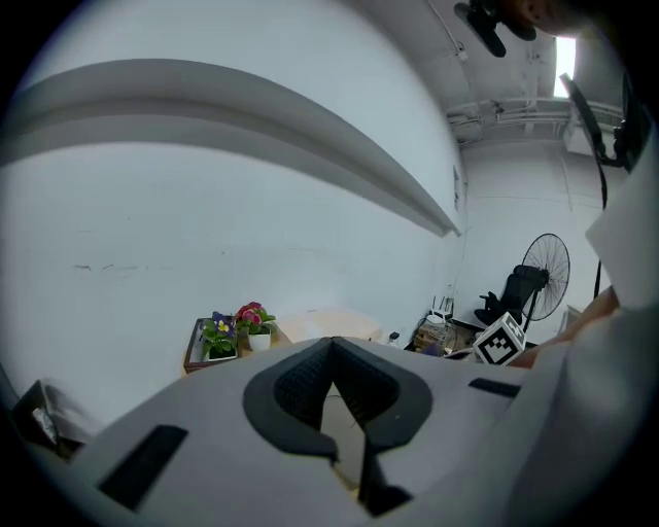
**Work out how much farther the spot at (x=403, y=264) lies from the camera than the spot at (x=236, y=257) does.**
by 650 millimetres

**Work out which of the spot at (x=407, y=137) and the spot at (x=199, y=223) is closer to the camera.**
I'd say the spot at (x=199, y=223).

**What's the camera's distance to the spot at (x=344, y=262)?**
Somewhere near 696 millimetres.

